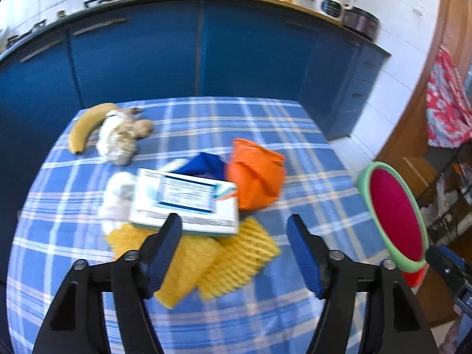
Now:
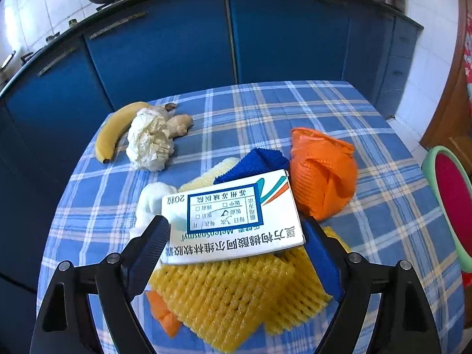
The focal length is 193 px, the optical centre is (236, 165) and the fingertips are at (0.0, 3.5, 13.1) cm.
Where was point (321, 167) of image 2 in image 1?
[249, 169]
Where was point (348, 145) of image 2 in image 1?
[279, 155]
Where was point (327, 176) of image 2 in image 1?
[253, 177]
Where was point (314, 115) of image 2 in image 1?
[257, 129]
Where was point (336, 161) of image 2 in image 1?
[263, 166]
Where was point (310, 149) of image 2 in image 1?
[242, 155]
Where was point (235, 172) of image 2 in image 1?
[182, 169]
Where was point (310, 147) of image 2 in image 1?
[244, 153]
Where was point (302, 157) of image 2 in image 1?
[234, 161]
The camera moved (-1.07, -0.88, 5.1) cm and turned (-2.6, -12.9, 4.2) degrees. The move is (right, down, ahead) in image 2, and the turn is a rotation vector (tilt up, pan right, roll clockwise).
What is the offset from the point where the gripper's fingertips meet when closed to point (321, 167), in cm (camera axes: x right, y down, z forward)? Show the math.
Same point in image 1: (249, 169)
Lens distortion: too large to triangulate
Depth: about 14.5 cm
Right of the camera: about 6.9 cm
Down from the camera: about 0.1 cm
Offset = (right, down, depth) - fingertips = (6.9, 0.1, 14.5) - (0.0, 3.5, 13.1) = (6.9, -3.4, 1.4) cm
If I closed now, would that point be between the fingertips? no
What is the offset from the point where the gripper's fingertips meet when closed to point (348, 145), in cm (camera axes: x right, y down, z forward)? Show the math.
Same point in image 1: (279, 155)
Lens distortion: too large to triangulate
Depth: about 18.5 cm
Right of the camera: about 12.3 cm
Down from the camera: about -2.3 cm
Offset = (right, down, depth) - fingertips = (12.3, -2.3, 18.5) - (0.0, 3.5, 13.1) = (12.3, -5.8, 5.4) cm
If I closed now, would that point be between the fingertips? no
